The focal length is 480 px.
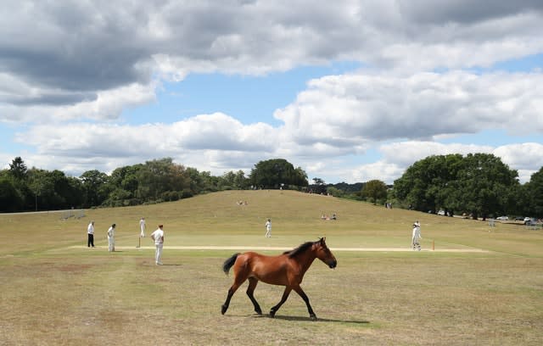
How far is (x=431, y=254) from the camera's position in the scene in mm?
35938

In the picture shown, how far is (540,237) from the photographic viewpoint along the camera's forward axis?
212ft

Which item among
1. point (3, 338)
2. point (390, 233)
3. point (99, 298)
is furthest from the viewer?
point (390, 233)

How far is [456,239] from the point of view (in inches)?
2240

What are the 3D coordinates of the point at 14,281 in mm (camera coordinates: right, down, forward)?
(-10291, 4371, 19328)

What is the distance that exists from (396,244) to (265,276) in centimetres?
3642

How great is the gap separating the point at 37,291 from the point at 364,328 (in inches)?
460

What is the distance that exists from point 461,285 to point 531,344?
9264 millimetres

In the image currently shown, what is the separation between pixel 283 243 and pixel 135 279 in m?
25.5

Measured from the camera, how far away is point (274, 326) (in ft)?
40.2

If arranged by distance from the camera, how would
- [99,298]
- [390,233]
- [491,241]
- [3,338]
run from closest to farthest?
[3,338] → [99,298] → [491,241] → [390,233]

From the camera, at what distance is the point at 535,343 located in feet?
36.7

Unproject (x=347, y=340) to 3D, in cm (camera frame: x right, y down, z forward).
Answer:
(173, 381, 1097)

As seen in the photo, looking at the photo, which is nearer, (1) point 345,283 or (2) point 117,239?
(1) point 345,283

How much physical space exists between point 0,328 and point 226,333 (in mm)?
5463

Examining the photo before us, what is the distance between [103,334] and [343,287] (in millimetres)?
10474

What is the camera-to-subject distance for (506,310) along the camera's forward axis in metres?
14.9

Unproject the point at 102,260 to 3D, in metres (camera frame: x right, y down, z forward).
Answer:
(-10.07, 5.23, 28.69)

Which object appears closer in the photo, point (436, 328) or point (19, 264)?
point (436, 328)

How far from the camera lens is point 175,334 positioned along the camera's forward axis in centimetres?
1130

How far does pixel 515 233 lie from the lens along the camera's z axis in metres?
72.2

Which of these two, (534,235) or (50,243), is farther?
(534,235)

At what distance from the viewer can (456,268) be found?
2667 centimetres
